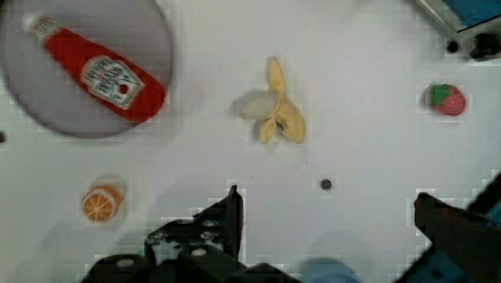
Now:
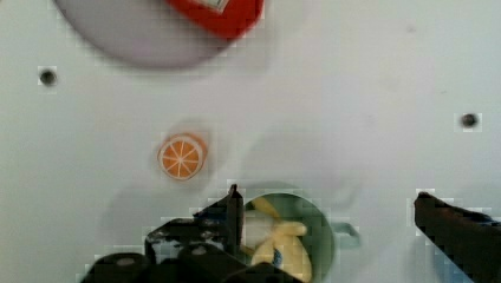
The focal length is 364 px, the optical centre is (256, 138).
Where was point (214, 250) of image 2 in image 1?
on the gripper
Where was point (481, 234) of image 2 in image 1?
on the gripper
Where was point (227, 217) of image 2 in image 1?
on the gripper
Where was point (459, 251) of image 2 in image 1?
on the gripper
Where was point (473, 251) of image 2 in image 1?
on the gripper
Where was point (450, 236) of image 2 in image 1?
on the gripper
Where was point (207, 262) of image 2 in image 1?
on the gripper
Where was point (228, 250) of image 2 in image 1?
on the gripper
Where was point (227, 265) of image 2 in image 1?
on the gripper
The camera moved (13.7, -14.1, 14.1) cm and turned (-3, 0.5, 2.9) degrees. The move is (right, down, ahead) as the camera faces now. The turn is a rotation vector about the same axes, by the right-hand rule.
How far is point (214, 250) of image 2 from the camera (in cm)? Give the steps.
In image 1: it moves with the camera, so can't triangulate
Depth by eye ~ 10.3 cm
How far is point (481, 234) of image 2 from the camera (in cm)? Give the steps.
In image 1: it moves with the camera, so can't triangulate
Depth by eye ~ 12.5 cm
